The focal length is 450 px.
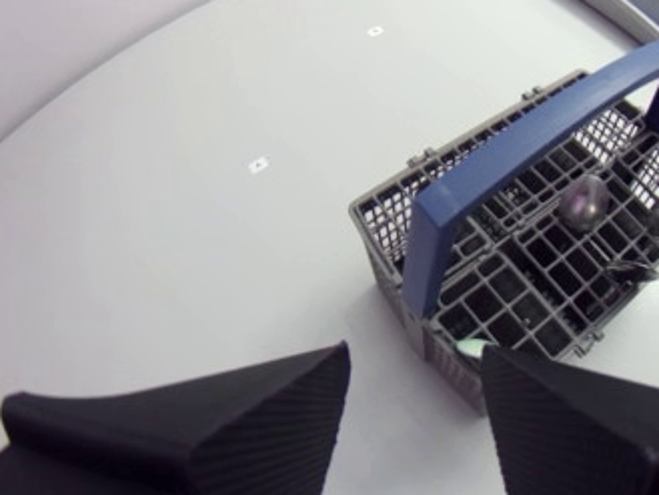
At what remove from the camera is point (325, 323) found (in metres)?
0.369

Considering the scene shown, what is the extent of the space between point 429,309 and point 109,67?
0.638 metres

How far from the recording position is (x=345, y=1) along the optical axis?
0.568 metres

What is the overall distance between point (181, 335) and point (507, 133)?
1.081 ft

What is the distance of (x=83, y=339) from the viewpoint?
0.409 m

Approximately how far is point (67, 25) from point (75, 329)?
1.497 ft

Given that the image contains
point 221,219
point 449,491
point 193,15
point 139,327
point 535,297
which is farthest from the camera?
point 193,15

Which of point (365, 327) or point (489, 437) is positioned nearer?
point (489, 437)

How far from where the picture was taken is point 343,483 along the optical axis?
310 mm

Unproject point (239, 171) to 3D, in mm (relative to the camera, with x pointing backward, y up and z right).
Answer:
(-459, 77, -94)

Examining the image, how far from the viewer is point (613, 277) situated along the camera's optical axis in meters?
0.218

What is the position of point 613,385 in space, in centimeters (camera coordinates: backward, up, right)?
(-6.3, -2.4, 4.6)

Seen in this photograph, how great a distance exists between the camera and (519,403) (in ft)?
0.259

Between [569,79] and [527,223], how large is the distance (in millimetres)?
136

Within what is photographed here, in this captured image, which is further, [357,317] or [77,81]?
[77,81]

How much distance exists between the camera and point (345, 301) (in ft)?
1.229

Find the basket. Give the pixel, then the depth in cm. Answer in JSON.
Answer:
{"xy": [483, 263], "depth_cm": 23.6}

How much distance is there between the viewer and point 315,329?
368 millimetres
